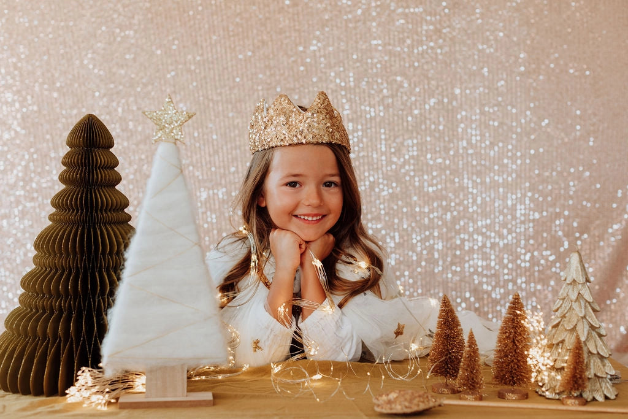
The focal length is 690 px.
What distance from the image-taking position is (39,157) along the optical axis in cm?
225

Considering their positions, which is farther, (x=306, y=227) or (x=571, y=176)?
(x=571, y=176)

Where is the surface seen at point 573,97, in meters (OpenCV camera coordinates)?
(0.87, -0.38, 2.33)

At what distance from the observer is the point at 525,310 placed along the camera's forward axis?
133 centimetres

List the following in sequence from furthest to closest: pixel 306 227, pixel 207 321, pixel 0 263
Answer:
pixel 0 263
pixel 306 227
pixel 207 321

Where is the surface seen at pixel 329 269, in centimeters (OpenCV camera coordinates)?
(4, 14, 167)

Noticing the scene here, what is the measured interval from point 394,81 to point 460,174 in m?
0.39

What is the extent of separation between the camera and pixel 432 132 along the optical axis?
2330 mm

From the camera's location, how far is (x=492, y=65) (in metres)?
2.33

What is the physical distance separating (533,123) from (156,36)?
4.23 ft

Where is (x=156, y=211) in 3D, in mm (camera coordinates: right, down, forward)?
(-275, 3, 1211)

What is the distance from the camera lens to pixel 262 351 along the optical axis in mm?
1515

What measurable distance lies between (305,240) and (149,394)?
1.76ft

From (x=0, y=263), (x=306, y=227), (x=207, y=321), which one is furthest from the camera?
(x=0, y=263)

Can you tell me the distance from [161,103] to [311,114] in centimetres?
89

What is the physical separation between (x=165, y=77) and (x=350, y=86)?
0.61 meters

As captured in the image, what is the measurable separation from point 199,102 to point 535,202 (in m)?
1.17

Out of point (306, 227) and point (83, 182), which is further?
point (306, 227)

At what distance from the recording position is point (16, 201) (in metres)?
2.24

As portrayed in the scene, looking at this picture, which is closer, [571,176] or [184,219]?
[184,219]

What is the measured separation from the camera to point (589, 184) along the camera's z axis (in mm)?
2318

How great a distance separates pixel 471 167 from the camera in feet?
7.63

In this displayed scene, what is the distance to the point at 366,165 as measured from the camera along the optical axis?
231cm
